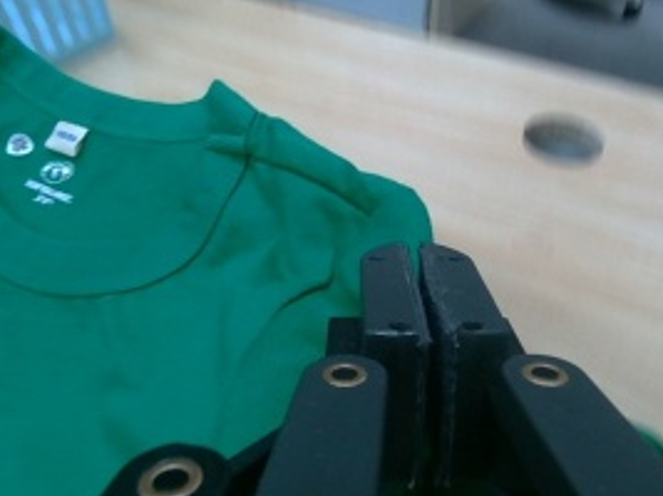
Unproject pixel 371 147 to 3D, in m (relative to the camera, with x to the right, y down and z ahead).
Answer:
(0.025, -0.061, 0.330)

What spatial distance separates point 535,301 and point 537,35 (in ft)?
4.838

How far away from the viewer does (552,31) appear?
1.507 m

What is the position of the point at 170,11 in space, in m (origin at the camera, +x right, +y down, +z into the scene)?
(-0.137, -0.203, 0.471)

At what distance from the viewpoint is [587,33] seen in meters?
1.488

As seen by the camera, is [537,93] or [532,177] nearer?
[532,177]

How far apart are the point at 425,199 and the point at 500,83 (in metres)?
0.134

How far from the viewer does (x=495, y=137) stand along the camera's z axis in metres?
0.330

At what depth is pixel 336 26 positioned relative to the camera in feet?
1.446

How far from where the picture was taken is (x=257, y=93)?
377mm

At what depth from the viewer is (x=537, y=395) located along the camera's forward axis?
0.063 meters

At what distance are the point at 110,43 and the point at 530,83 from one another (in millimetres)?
322

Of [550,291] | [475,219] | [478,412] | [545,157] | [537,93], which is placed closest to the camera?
[478,412]

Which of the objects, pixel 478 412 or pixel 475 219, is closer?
pixel 478 412

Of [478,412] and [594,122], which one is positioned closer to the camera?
[478,412]

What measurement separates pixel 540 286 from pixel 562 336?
2.9 centimetres

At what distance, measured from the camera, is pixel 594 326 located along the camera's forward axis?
234mm

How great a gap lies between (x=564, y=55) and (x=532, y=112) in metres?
1.250

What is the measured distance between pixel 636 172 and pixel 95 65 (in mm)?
380

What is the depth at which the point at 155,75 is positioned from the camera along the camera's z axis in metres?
0.397

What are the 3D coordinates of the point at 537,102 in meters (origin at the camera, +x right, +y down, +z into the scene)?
(0.139, -0.097, 0.354)

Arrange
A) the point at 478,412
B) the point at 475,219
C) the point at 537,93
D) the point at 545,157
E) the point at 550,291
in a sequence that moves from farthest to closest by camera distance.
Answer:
the point at 537,93, the point at 545,157, the point at 475,219, the point at 550,291, the point at 478,412

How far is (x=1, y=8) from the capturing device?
1.158 ft
